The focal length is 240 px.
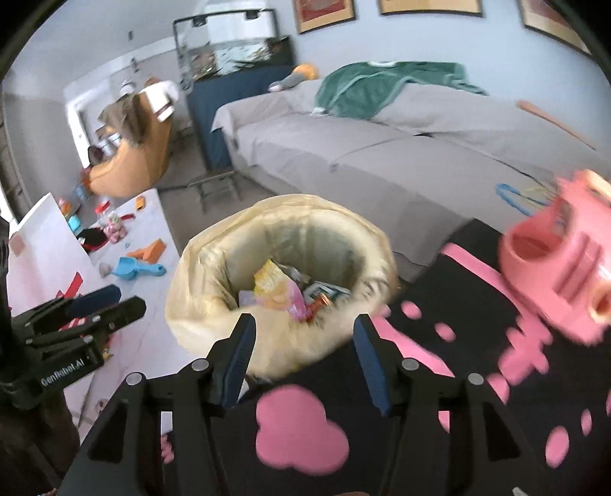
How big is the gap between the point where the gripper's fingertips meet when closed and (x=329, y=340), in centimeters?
8.6

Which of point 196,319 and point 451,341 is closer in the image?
point 451,341

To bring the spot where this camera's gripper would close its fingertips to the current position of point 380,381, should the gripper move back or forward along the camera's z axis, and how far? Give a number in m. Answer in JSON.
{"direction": "back", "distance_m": 0.056}

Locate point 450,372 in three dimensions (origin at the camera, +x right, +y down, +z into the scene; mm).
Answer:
(136, 105, 167)

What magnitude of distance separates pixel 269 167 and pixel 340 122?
0.49 meters

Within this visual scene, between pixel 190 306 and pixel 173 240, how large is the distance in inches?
17.25

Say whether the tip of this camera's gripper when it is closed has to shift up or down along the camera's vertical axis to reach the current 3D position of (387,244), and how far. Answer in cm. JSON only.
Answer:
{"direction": "up", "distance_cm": 5.6}

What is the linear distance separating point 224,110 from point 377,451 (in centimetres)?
190.5

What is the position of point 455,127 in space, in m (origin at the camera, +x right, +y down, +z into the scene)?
(0.713, -0.621, 0.803)

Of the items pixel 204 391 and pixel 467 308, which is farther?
pixel 467 308

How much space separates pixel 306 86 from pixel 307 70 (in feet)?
0.90

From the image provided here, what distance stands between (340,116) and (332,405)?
1.53m

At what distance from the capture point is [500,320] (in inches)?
7.42

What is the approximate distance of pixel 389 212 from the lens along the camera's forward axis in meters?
0.69

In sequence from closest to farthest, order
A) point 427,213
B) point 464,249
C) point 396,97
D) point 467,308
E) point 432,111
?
point 467,308 → point 464,249 → point 427,213 → point 432,111 → point 396,97

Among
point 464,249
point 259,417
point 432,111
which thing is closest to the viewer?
point 259,417

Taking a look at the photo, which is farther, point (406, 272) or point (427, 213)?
point (406, 272)

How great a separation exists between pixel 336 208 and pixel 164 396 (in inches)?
12.66

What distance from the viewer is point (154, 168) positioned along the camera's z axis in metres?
1.49

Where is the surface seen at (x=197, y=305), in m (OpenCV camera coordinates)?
(-0.118, 0.051, 0.236)

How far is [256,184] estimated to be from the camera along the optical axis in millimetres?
1640

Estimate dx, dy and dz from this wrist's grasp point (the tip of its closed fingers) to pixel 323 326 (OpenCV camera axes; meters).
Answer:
(0.016, 0.024, 0.074)

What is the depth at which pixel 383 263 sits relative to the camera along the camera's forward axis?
10.45 inches

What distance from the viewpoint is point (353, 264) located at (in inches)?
12.36

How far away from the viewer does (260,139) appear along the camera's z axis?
1191 millimetres

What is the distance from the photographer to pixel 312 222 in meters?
0.35

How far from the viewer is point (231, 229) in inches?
13.07
